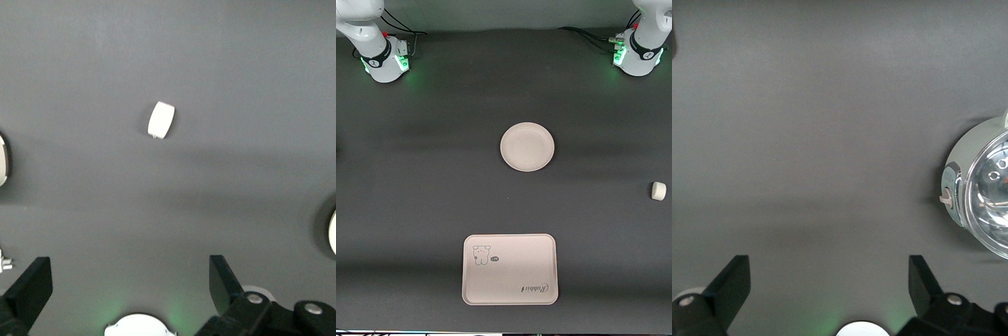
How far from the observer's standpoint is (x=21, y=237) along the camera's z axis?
0.611m

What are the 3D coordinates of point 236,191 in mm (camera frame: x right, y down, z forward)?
(141, 50, 568)

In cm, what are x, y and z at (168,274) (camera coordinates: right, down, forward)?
(0.2, 25.1, 63.6)

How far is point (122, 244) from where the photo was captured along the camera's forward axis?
0.613 meters

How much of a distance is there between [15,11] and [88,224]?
1.433 ft

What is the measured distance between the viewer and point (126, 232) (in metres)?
0.602

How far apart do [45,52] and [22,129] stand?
159mm

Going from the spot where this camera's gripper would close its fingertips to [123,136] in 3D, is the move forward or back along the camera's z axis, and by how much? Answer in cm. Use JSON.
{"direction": "forward", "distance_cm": 37.2}

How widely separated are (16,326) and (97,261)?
0.584 meters

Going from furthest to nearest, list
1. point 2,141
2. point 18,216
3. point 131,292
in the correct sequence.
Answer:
point 131,292 > point 18,216 > point 2,141

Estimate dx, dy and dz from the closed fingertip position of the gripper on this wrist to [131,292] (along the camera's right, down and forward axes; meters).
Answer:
(-0.066, 0.241, 0.493)

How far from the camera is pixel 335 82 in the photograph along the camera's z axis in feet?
1.636

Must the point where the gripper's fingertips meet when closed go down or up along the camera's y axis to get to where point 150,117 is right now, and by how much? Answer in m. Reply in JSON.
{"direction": "up", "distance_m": 0.161}

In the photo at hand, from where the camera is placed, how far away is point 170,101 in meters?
0.512

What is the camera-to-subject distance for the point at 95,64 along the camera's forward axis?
491 millimetres

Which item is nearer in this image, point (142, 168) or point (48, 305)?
point (142, 168)

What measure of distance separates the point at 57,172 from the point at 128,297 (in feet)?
1.165

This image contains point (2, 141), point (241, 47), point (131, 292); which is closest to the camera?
point (241, 47)

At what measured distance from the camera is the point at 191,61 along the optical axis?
0.489 metres

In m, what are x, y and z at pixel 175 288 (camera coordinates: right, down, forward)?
(0.019, 0.290, 0.649)

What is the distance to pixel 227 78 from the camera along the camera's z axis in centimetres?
49.8

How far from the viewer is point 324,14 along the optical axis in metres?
0.465

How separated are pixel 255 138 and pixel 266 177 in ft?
0.279

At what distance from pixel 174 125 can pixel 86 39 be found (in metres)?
0.222

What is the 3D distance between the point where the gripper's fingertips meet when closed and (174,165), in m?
0.397

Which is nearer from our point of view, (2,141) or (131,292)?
(2,141)

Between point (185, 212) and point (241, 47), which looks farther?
point (185, 212)
